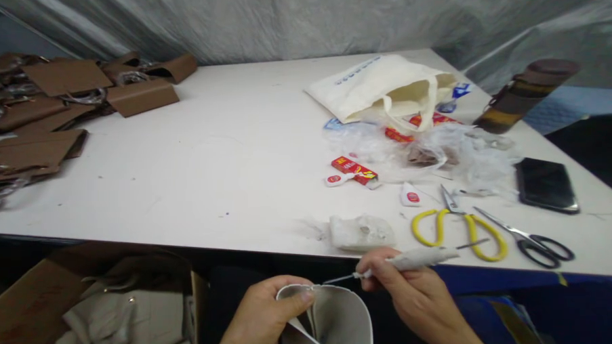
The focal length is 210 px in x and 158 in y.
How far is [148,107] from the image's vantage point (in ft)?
2.493

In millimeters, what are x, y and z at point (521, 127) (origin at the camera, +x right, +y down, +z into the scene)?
(545, -154, 636)

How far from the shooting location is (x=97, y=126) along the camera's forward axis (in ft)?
2.320

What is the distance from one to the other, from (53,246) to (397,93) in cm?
124.2

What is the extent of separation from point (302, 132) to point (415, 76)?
14.69 inches

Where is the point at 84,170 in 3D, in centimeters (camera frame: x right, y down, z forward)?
(-64.3, -0.7, 53.9)

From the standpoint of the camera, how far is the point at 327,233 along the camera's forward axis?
39.4 cm

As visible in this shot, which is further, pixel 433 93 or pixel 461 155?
pixel 433 93

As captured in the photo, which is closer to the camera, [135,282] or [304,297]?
[304,297]

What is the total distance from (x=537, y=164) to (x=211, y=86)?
1.127 m

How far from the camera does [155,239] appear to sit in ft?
1.351

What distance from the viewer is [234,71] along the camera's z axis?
1059 mm

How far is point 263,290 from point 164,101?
0.940 meters

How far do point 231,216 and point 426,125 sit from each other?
0.597 metres

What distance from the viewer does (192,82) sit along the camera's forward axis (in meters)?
0.968

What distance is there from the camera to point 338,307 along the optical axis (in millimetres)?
299

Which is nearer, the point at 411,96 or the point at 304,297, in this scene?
the point at 304,297

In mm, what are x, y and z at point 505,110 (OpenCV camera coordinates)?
(476, -203, 590)

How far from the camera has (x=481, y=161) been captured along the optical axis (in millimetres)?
484

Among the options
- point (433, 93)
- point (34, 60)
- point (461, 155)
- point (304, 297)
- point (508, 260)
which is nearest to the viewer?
point (304, 297)

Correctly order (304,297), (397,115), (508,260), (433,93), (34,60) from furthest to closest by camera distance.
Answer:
(34,60) → (397,115) → (433,93) → (508,260) → (304,297)

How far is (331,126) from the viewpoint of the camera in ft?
2.133

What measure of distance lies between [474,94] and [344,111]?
503 mm
